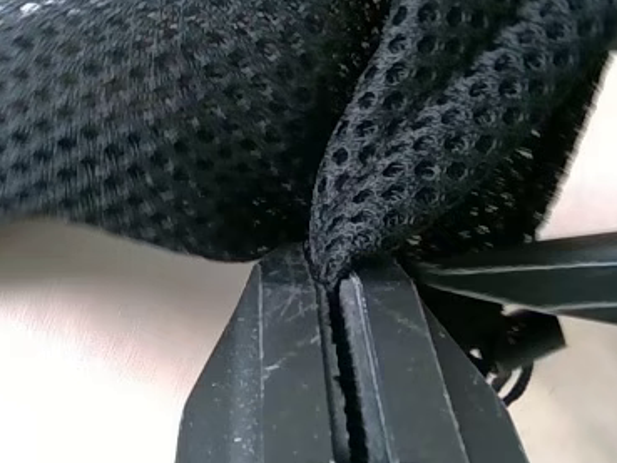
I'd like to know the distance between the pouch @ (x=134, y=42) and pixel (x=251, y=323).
A string stretched from the pouch @ (x=134, y=42) to pixel (x=251, y=323) would measure 4.0 centimetres.

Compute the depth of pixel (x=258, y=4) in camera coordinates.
The camera sees pixel (x=258, y=4) at a depth of 8.3 centimetres.

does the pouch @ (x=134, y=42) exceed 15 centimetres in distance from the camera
No

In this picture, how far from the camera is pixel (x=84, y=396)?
As far as I can tell, pixel (x=84, y=396) is 11.9 centimetres from the camera.

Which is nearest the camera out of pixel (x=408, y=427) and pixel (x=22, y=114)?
Looking at pixel (x=408, y=427) and pixel (x=22, y=114), the camera sits closer to pixel (x=408, y=427).

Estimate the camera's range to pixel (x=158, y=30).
Pixel (x=158, y=30) lies at roughly 8.4 centimetres from the camera.

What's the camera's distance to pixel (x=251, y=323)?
As far as I can tell, pixel (x=251, y=323) is 7.1 centimetres from the camera.

